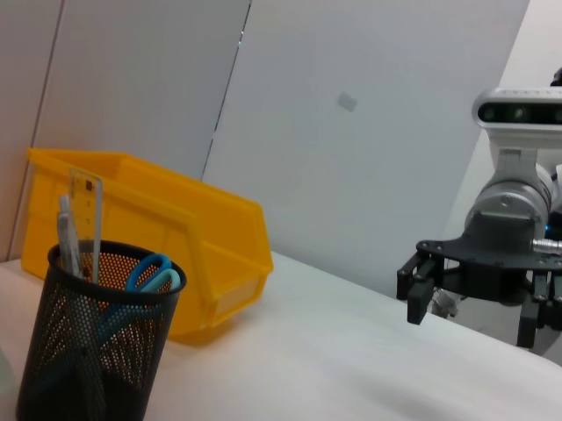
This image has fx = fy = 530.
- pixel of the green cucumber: No green cucumber visible.
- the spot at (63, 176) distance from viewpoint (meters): 0.483
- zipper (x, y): Can't see any zipper.
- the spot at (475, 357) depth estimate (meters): 0.665
